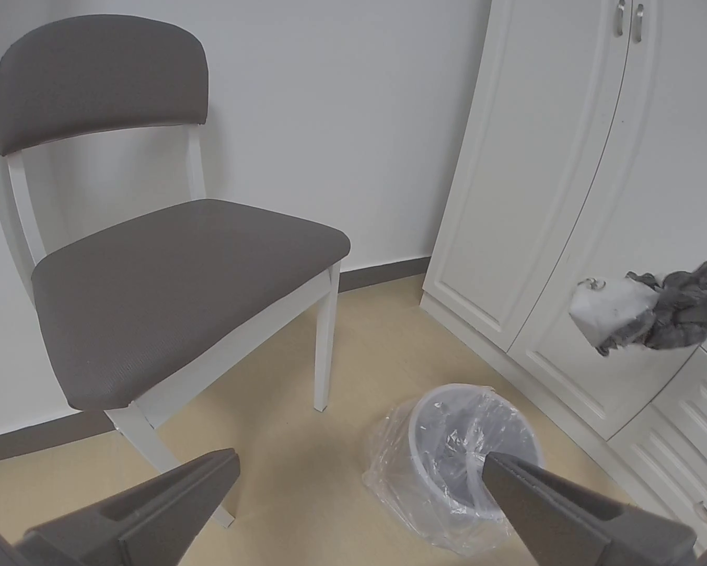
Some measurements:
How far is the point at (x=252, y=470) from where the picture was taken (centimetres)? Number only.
45.7
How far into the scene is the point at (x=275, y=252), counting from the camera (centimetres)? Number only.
32.9
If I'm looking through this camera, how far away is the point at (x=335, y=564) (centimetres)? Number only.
31.8
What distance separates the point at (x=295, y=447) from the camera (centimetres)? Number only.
52.0
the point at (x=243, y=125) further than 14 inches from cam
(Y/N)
Y
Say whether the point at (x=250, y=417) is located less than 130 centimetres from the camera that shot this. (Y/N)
Y
